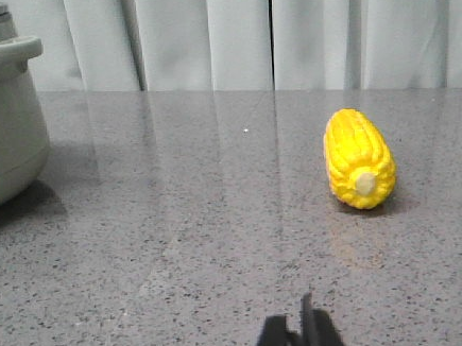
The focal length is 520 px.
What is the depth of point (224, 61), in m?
0.75
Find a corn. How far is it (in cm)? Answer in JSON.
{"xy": [359, 158], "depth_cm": 35.7}
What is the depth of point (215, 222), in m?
0.37
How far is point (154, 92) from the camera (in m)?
0.77
